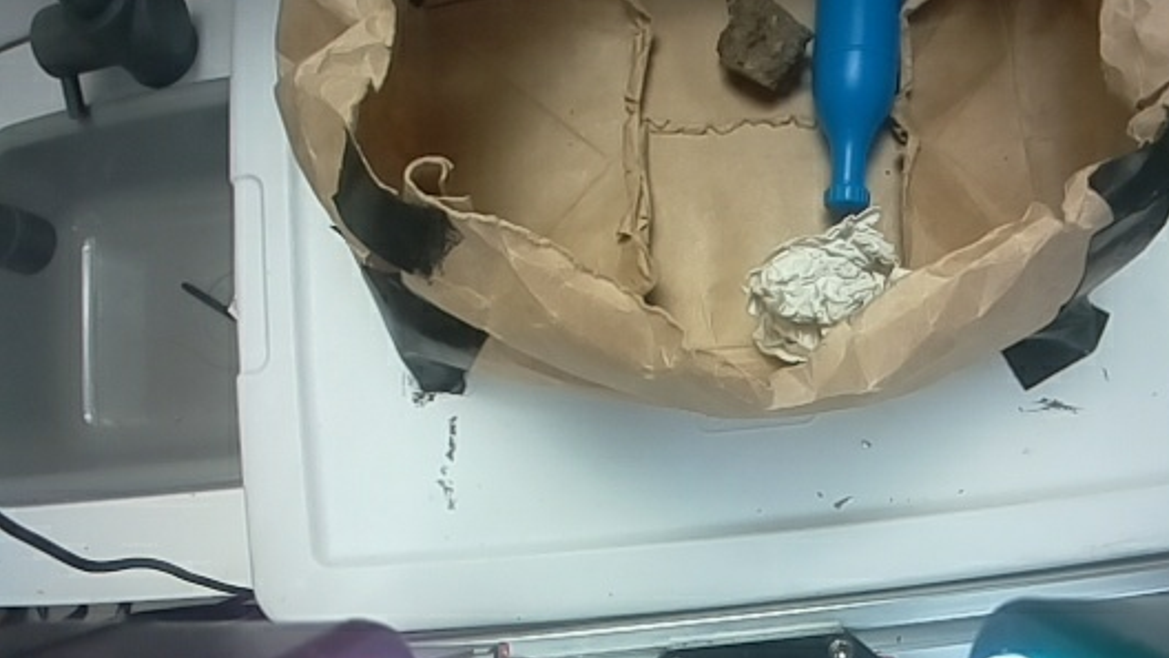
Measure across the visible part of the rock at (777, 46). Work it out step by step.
Actual size ≈ 3.4 cm
Endpoints: (727, 23), (807, 60)
Apparent size = √((807 - 727)² + (60 - 23)²) = 88 px
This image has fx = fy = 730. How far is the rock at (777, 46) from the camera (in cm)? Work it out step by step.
Depth = focal length × actual size / apparent size = 730 × 3.4 / 88 = 28.2 cm
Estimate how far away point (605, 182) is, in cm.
28.4
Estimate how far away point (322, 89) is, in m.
0.177
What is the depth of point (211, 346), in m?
0.304
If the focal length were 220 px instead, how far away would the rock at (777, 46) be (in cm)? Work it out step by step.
Depth = focal length × actual size / apparent size = 220 × 3.4 / 88 = 8.5 cm
